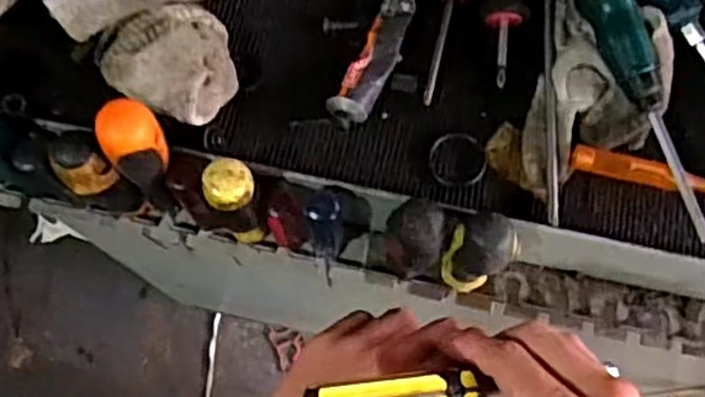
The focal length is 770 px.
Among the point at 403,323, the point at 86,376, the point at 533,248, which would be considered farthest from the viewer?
the point at 86,376

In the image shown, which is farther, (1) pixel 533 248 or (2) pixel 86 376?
(2) pixel 86 376

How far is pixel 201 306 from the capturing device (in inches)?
54.86

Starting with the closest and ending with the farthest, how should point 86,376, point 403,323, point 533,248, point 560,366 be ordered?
point 560,366 < point 403,323 < point 533,248 < point 86,376

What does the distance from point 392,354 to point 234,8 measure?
239mm

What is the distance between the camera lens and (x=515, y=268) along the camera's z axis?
1.626ft

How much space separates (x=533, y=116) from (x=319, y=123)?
0.411ft

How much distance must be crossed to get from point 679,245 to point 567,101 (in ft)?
0.34

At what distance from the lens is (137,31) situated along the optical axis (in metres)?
0.45

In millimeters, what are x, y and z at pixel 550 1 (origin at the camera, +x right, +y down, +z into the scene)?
(119, -118, 468)

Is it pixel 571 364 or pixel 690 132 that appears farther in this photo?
pixel 690 132

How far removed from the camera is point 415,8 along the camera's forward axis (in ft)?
1.55

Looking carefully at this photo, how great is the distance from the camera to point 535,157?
17.47 inches

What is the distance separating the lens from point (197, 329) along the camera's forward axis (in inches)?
54.69

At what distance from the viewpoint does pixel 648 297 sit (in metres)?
0.49

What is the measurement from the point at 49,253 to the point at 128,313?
0.19 m

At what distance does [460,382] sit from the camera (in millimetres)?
345

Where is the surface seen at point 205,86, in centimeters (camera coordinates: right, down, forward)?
(-8.3, -6.3, 43.6)

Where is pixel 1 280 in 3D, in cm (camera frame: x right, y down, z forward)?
(-64.8, 15.2, 142.1)

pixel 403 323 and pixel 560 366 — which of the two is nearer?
pixel 560 366

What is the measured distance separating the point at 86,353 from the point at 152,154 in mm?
1107

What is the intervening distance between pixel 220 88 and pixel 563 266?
240 millimetres

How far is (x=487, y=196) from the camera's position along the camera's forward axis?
0.44m
